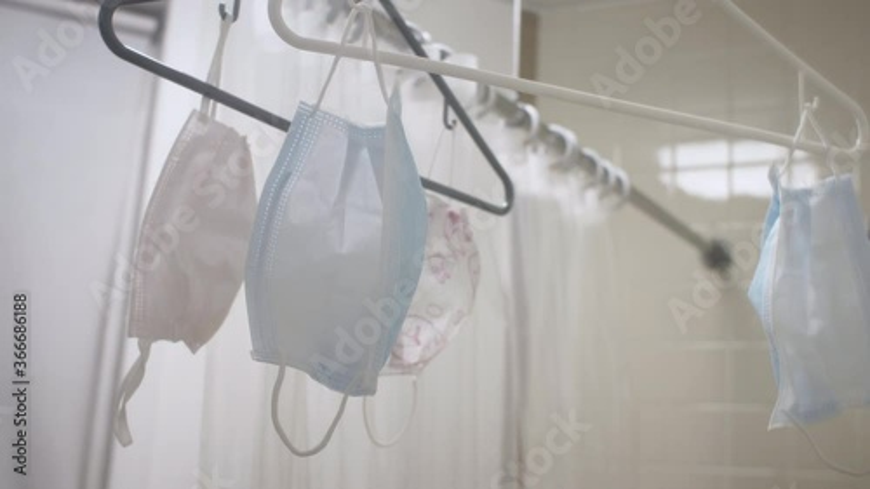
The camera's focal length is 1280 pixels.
<question>Compute the depth of the floral patterned face mask near [435, 300] in camera coordinates.
(A) 1.165 m (B) 1.788 m</question>
<answer>(A)</answer>
<question>For this image, is point [717, 380] less than 2.3 m away from the camera?
(A) No (B) Yes</question>
<answer>(B)</answer>
<question>distance camera the pink cloth face mask near [192, 242]
(A) 0.618 m (B) 0.953 m (C) 1.470 m</question>
<answer>(B)</answer>
